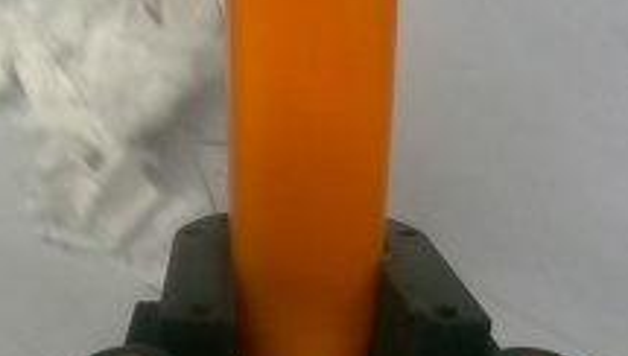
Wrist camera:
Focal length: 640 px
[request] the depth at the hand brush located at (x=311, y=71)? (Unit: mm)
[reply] 82
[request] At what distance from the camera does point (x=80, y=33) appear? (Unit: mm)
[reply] 232
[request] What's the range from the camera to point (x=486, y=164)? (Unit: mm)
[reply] 192
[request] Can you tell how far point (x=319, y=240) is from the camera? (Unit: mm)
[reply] 85
